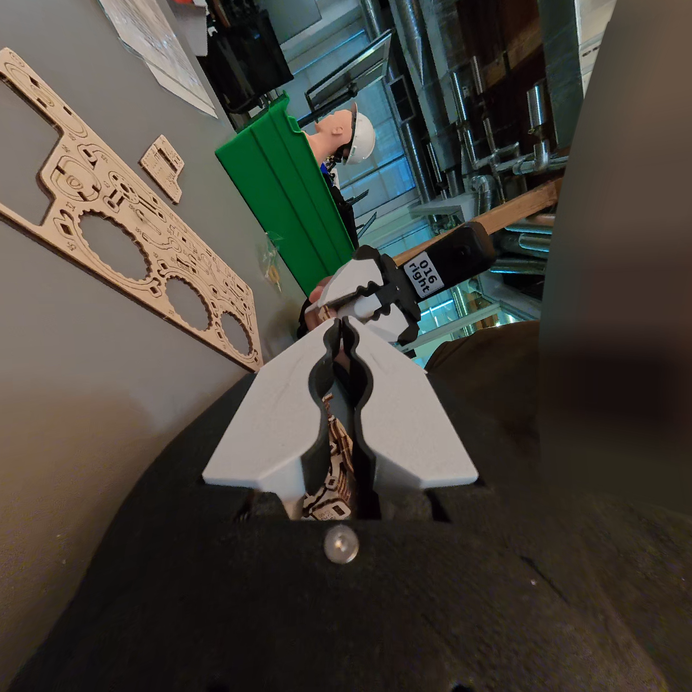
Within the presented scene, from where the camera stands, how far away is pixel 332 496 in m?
0.152

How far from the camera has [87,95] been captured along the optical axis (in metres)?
0.159

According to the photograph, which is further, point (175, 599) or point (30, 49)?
point (30, 49)

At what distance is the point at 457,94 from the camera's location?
364.6 cm

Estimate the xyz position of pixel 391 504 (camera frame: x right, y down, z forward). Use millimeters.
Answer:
(12, 41, 75)

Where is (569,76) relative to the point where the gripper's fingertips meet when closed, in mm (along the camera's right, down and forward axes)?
(1491, -1779, 1783)

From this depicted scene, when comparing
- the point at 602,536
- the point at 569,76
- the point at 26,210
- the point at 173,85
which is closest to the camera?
the point at 26,210

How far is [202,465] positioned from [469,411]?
7.0 cm

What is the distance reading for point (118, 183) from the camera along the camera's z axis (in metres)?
0.148

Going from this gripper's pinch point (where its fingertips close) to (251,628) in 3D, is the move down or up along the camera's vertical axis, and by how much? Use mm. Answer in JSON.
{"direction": "down", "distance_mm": 55}

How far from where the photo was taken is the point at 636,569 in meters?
0.174

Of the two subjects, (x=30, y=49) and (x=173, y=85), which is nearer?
(x=30, y=49)

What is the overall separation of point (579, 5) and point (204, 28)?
2465 millimetres

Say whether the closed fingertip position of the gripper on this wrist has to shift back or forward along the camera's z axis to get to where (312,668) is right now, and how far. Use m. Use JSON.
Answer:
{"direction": "back", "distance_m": 0.115}

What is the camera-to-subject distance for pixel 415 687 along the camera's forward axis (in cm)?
3.7

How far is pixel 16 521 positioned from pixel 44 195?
0.367 feet

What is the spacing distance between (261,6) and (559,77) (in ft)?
15.281

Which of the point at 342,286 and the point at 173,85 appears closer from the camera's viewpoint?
the point at 342,286

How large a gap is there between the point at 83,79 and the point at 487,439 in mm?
264

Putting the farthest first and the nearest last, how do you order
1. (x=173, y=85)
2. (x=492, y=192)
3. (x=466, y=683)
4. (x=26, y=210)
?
(x=492, y=192) > (x=173, y=85) > (x=26, y=210) > (x=466, y=683)

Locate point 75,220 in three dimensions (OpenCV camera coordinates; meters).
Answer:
(-0.106, -0.049, 0.114)

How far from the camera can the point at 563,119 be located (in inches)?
82.76

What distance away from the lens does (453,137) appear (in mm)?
4487

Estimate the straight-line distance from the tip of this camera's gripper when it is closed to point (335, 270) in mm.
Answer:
313

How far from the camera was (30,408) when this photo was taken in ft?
0.257

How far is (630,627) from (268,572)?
9.39 inches

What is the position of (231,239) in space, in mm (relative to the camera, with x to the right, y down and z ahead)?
(-107, -100, 271)
